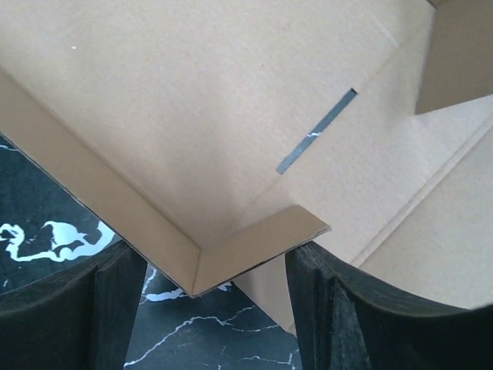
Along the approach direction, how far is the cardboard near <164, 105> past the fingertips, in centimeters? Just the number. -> 7.1
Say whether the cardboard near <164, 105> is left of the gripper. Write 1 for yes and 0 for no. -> 1
